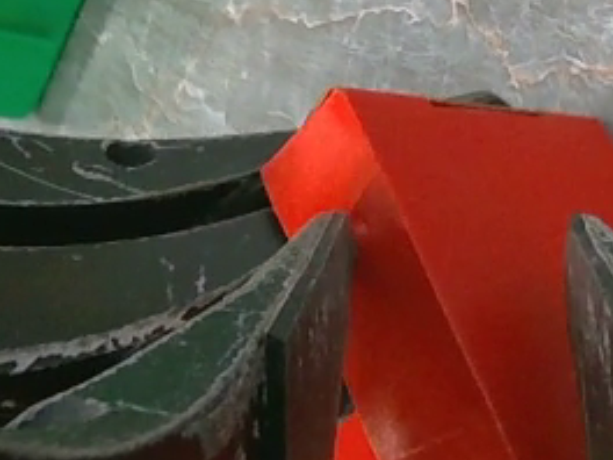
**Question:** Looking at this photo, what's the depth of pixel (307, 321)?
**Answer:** Pixel (307, 321) appears at a camera distance of 0.111 meters.

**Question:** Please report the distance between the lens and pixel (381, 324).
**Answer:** Along the camera's viewing axis, pixel (381, 324) is 0.148 meters out.

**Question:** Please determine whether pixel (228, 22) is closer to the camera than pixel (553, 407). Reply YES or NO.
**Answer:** NO

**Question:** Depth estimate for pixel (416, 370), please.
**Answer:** From the viewpoint of this photo, pixel (416, 370) is 0.142 meters away.

